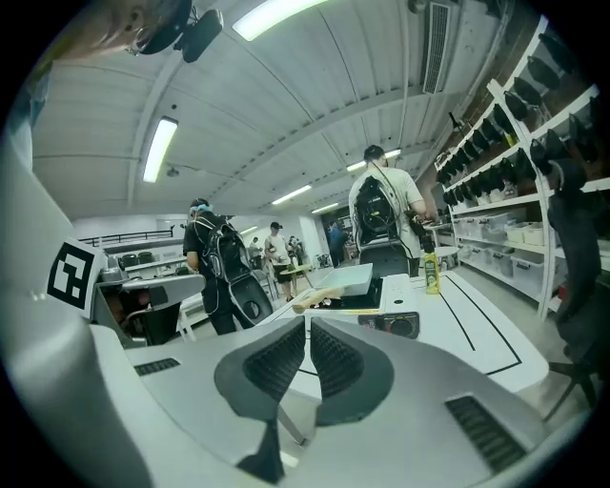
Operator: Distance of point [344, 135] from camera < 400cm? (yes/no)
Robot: Yes
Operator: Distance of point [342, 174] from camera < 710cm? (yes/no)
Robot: Yes
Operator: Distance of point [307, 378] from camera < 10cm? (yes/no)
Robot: No
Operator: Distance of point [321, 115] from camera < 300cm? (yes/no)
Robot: Yes
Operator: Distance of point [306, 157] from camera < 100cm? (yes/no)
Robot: No
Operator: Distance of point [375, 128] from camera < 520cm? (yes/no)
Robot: Yes
